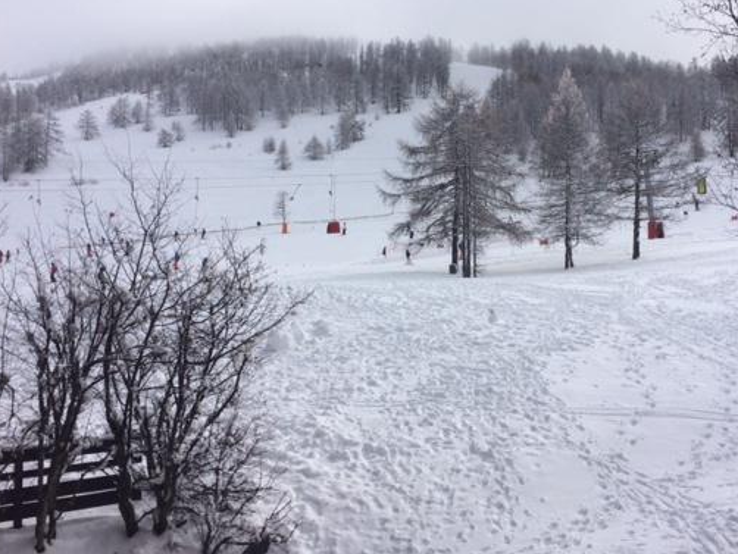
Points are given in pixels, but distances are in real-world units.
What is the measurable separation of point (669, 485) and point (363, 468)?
4.18 metres

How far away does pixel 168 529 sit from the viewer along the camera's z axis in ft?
21.7

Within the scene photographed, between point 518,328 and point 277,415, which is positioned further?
point 518,328

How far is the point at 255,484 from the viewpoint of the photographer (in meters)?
7.32

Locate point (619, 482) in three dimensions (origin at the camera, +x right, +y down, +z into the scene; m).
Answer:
(3.38, 2.76, 7.08)

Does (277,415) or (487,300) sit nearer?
(277,415)

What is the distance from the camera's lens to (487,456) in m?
8.06

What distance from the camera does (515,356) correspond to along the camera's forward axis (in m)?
11.6

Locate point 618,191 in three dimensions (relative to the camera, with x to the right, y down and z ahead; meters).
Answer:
(13.01, -4.44, 26.74)

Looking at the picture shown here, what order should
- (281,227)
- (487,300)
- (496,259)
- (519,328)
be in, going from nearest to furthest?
(519,328) < (487,300) < (496,259) < (281,227)

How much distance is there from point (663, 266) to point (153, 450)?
21629 mm

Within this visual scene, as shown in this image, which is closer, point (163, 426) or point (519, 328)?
point (163, 426)

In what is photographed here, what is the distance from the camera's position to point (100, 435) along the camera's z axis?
6.95 meters

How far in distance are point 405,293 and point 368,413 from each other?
26.2ft

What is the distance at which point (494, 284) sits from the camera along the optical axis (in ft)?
62.5

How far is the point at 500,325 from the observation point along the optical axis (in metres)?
13.7

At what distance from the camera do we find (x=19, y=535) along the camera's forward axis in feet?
20.8

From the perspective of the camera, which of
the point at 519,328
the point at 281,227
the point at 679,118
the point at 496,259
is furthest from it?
the point at 679,118

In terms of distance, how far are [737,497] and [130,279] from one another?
7882 millimetres

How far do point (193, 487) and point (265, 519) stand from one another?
102 cm

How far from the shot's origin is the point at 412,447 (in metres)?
8.53

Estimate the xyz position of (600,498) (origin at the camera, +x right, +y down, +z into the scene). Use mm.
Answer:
(2998, 2858, 6831)

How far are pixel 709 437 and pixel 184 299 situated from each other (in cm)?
779
